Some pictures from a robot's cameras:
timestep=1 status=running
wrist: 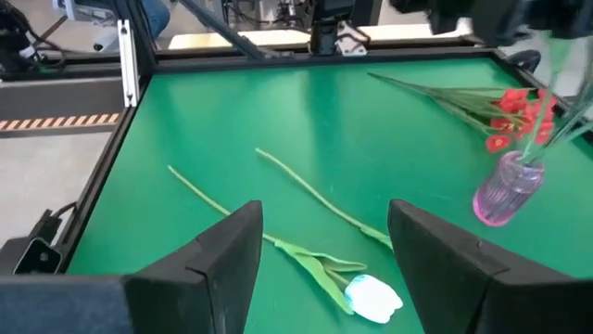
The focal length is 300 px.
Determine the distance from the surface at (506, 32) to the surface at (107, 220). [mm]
445 millimeters
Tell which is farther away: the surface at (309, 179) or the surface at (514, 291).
the surface at (309, 179)
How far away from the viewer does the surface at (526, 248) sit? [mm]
344 millimeters
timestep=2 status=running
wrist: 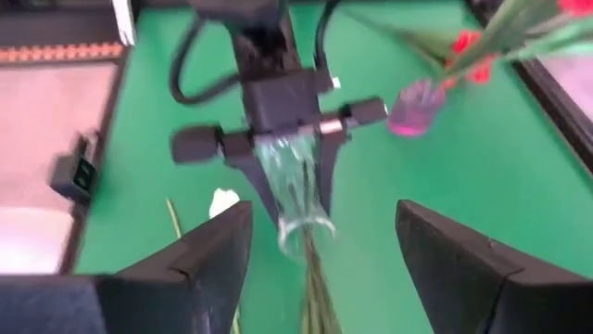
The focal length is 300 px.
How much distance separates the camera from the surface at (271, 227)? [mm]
401 millimeters
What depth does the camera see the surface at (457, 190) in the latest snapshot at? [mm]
439 millimeters
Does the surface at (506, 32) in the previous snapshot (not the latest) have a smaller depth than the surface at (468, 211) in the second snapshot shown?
yes
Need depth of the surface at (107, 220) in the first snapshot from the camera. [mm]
372 millimeters
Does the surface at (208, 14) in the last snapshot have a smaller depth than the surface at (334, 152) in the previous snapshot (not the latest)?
yes
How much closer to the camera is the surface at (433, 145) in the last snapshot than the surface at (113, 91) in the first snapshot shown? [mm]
95 millimeters
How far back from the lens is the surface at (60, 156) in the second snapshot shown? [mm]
385 millimeters
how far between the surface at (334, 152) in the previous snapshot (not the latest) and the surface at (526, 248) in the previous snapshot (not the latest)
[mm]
263 millimeters
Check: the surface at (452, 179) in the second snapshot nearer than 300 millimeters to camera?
no
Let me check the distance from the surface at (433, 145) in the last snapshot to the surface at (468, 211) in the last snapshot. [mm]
115 millimeters
